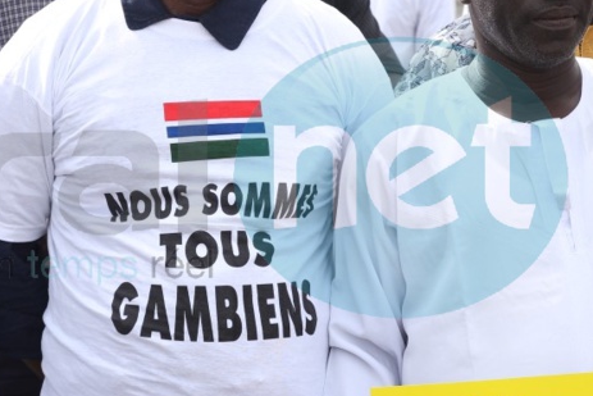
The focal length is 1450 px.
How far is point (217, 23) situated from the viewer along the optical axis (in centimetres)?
316

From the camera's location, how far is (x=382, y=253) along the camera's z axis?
309 centimetres

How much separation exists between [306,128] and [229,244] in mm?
310

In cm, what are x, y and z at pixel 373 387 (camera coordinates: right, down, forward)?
(15, 38, 293)

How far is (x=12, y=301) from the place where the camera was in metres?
3.32

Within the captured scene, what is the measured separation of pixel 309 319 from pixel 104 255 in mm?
463

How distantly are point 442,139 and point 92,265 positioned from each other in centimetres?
80

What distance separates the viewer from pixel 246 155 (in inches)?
122

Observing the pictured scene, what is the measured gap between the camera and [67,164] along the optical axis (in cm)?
318

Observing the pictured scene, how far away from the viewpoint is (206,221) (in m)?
3.09

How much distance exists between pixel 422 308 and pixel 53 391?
836 mm

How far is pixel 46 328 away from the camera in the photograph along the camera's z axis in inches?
127

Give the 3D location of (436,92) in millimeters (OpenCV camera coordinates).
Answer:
(305, -231, 3197)

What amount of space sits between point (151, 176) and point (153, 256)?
17cm

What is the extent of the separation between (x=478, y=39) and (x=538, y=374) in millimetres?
759

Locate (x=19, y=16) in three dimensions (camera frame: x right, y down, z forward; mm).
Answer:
(-769, -506, 3966)

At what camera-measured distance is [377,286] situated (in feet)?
10.2

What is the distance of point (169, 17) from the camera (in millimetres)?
3201
